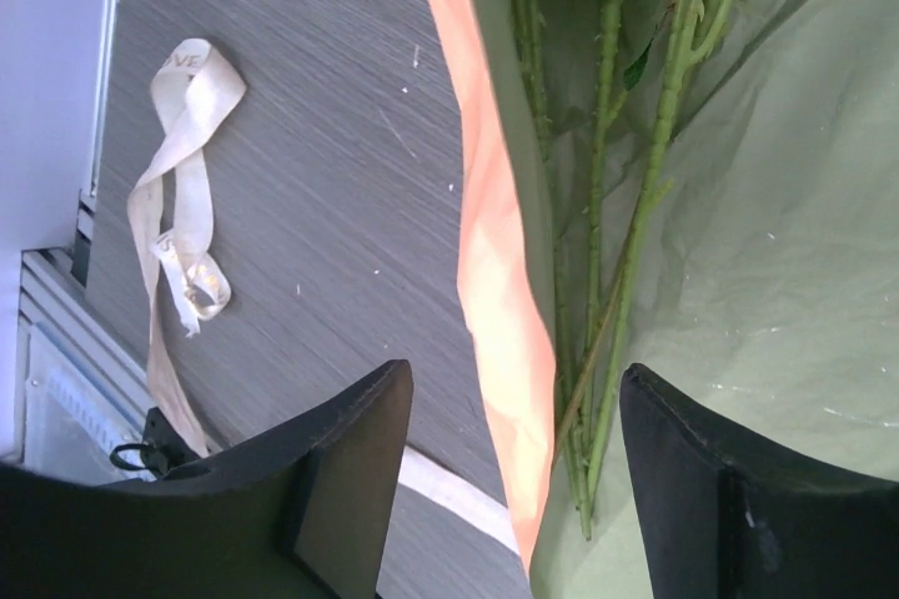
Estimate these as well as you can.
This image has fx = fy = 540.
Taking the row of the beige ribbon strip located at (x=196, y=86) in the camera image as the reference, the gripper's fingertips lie below it.
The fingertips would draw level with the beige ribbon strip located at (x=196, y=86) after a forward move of 0.229 m.
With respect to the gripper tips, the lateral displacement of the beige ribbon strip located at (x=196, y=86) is 0.194 m left.
